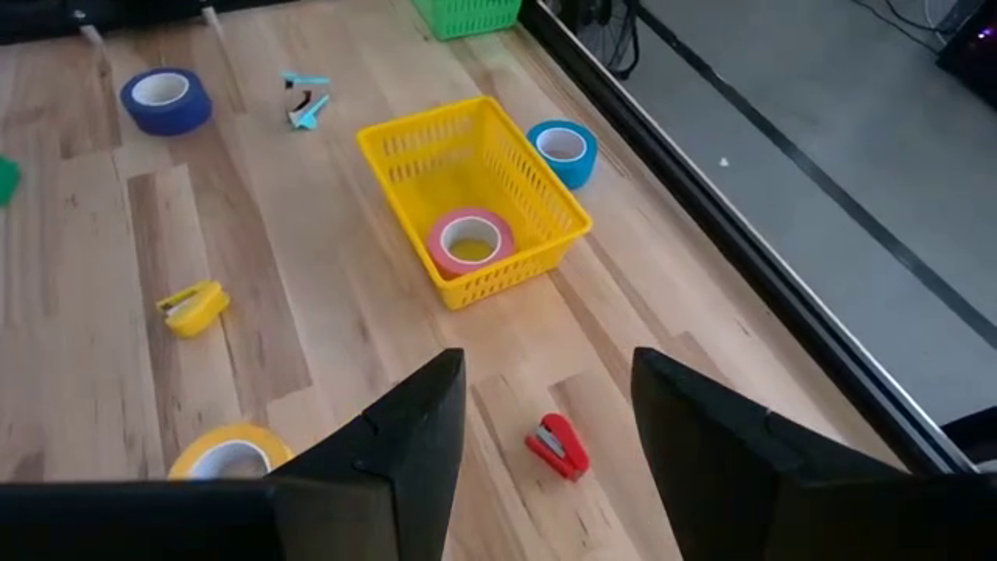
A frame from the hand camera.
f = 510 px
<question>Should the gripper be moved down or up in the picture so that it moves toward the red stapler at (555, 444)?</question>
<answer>down</answer>
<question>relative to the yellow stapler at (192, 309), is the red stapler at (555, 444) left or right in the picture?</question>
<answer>right</answer>
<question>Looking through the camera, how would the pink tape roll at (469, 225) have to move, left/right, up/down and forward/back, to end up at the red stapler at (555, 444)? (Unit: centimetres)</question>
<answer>right 5.6, down 13.7, back 7.6</answer>
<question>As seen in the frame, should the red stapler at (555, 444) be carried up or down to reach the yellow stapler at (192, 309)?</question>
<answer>up</answer>
